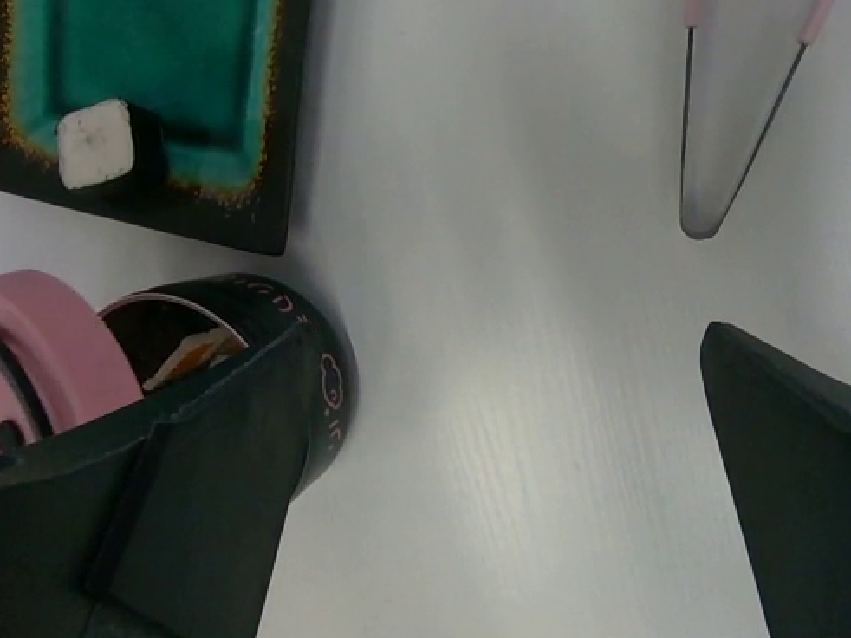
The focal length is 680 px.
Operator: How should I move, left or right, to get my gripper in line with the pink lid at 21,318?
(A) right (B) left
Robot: B
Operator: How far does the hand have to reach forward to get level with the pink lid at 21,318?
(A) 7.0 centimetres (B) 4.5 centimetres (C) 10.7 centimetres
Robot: B
